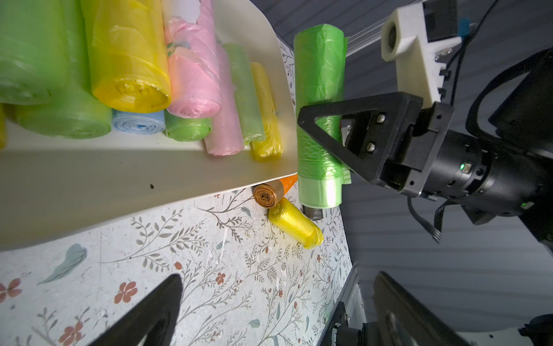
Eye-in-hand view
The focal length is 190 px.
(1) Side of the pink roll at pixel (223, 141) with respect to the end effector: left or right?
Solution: left
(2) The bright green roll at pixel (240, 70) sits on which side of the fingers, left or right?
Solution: left
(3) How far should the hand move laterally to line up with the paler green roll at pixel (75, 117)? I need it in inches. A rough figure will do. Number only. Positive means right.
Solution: -5
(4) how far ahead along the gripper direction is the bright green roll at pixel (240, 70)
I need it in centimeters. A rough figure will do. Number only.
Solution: 26
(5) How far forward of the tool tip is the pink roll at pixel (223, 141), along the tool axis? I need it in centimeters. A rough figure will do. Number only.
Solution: 17
